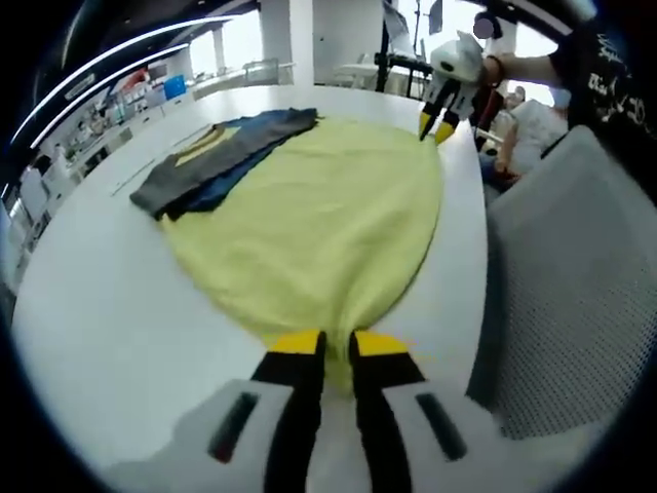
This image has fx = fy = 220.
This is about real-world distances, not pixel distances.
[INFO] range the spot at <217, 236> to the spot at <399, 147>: 27 centimeters
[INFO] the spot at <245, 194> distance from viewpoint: 21 centimeters
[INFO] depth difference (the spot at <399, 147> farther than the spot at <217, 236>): 11 centimeters
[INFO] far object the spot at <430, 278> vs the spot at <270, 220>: the spot at <270, 220>
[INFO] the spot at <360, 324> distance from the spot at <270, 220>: 12 centimeters
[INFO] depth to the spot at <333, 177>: 23 centimeters
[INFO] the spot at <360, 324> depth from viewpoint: 13 centimeters
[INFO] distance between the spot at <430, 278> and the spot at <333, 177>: 15 centimeters
